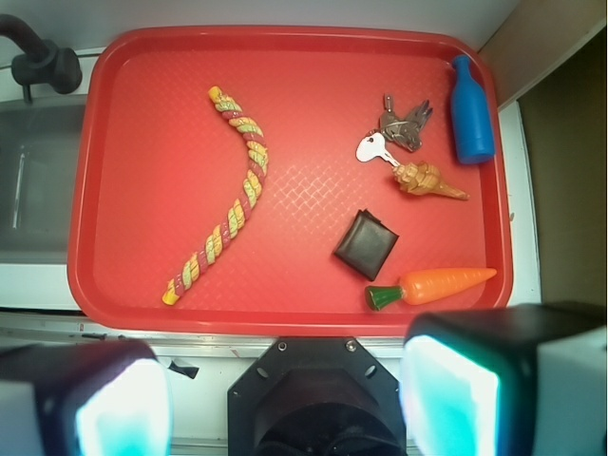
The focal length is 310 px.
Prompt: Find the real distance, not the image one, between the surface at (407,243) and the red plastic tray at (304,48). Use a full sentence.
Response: A straight line from the surface at (407,243) to the red plastic tray at (304,48) would be 221 millimetres long.

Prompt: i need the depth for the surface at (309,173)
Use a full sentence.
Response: The distance between the lens and the surface at (309,173) is 301 millimetres.

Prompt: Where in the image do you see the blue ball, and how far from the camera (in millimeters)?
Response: This image doesn't seem to have a blue ball in it.

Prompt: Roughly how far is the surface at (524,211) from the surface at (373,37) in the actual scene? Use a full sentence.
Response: The real-world distance between the surface at (524,211) and the surface at (373,37) is approximately 232 millimetres.

